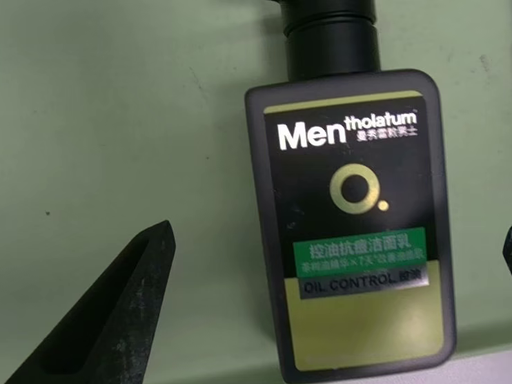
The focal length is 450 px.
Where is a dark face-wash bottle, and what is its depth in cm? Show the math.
Location: (346, 125)
Edges: (256, 195), (445, 176)
Span in pixels = √((445 - 256)² + (195 - 176)²) = 190 px
True span ≈ 6.1 cm
Depth = focal length · true span / span in pixels = 450 · 6.1 / 190 = 14.4 cm
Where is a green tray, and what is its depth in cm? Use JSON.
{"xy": [54, 123], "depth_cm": 17.1}
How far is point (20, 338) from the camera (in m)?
0.184
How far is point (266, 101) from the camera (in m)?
0.139
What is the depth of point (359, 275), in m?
0.147
